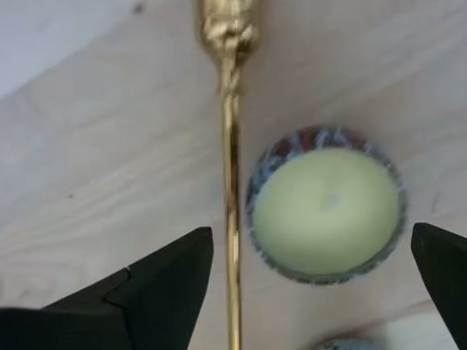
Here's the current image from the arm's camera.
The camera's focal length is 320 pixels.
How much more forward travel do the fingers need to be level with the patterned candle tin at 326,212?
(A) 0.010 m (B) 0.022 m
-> (A) 0.010 m
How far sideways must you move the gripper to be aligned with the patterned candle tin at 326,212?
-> Right: 0.007 m
